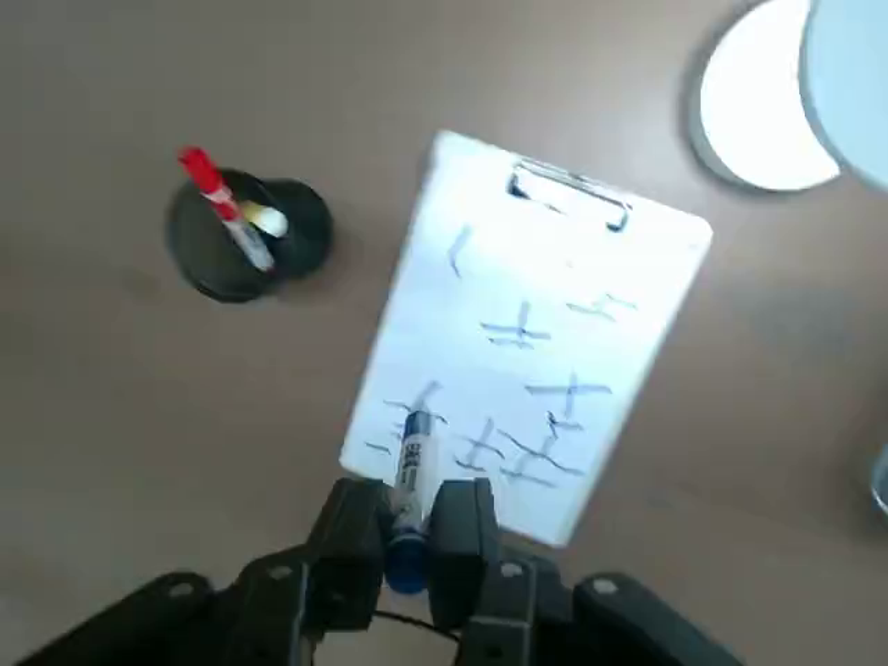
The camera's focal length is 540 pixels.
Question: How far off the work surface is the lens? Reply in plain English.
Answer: It's 17.4 in up.

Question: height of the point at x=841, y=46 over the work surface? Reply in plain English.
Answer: Its height is 8.8 in.

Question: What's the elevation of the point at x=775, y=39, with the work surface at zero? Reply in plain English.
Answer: It's 1.3 in up.

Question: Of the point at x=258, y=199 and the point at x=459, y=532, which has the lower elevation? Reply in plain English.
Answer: It's the point at x=258, y=199.

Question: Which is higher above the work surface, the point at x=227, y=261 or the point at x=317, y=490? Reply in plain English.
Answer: It's the point at x=227, y=261.

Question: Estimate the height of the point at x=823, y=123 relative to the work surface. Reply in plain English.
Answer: Its height is 8.8 in.

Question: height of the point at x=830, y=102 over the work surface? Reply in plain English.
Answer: It's 8.8 in up.

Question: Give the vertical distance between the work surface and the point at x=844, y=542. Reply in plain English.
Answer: Its height is 0.0 in.

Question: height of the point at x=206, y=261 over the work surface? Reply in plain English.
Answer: It's 2.9 in up.

